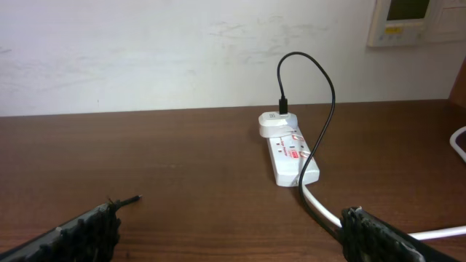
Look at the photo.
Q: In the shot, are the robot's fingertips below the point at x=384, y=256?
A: no
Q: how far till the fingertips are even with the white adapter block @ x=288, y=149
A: 10.7 in
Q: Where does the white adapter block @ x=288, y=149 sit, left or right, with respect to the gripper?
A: right
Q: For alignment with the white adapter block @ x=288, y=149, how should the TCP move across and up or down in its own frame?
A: 3.7 in right, 4.7 in down
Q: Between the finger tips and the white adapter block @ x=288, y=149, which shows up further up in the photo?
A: the white adapter block @ x=288, y=149
